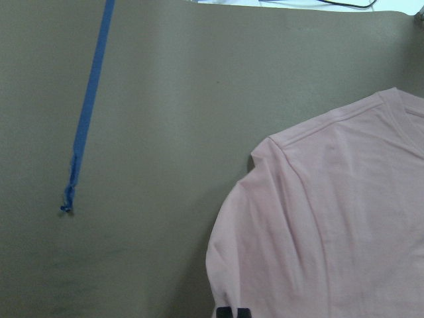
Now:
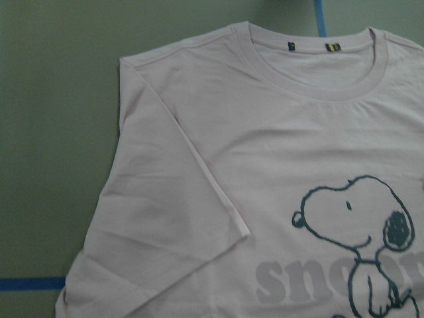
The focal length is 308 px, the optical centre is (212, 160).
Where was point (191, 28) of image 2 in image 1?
[335, 97]
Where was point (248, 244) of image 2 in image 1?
out of view
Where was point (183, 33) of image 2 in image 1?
[328, 103]
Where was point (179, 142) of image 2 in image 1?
[351, 240]
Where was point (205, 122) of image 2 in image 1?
[375, 214]
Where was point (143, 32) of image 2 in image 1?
[284, 103]
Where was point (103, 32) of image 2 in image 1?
[241, 104]
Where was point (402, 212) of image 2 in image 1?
out of view
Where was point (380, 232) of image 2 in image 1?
out of view
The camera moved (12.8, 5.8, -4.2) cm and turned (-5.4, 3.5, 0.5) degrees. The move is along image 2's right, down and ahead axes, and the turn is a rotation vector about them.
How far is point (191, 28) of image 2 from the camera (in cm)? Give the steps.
Match in image 1: (335, 97)
Lens distortion: small
Corrected for the turn = (335, 97) rotated by (5.4, -3.5, -0.5) degrees = (316, 67)
Shift in x = 316 - 191 = 125 px
Pixels from centre = 316 - 212 = 104 px
Depth = (focal length · move right - pixels from centre · move ahead) / shift = (308 · 12.8 - 104 · (-4.2)) / 125 = (3942.4 - (-436.8)) / 125 = 4379.2 / 125 = 35.0 cm
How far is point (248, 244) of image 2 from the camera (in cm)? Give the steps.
Match in image 1: out of view, so can't triangulate
Estimated depth ≈ 27.5 cm
